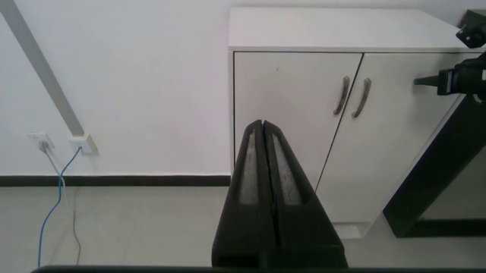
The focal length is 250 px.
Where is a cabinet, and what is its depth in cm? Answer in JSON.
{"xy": [288, 90], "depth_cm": 55.5}
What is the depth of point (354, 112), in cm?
60.6
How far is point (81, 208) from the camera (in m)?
1.15
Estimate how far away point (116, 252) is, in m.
1.02
